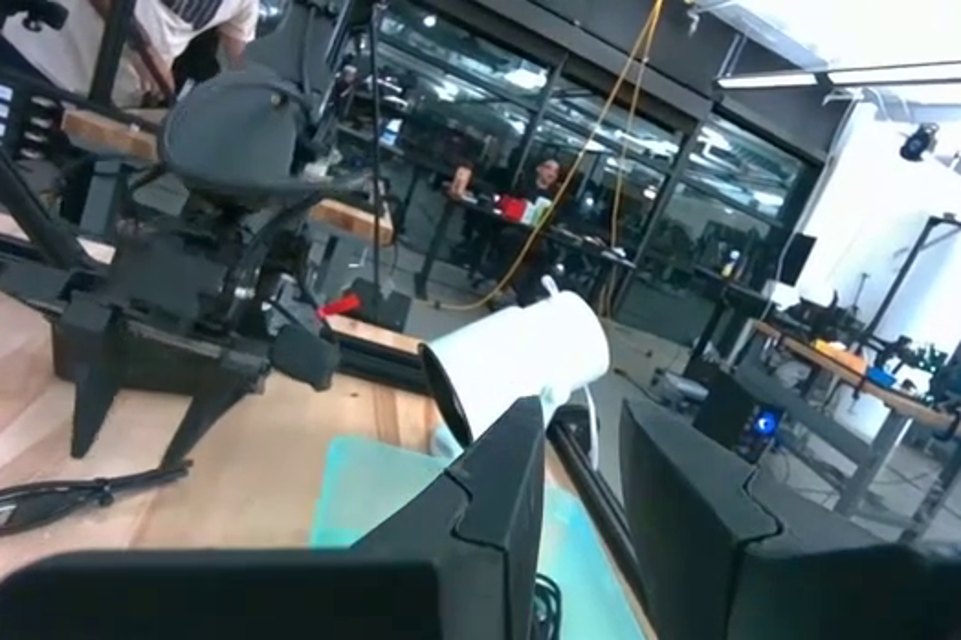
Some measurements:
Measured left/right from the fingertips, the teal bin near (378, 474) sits 12cm left.
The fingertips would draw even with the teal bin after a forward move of 25cm.
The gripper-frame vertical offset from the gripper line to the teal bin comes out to 18cm down.
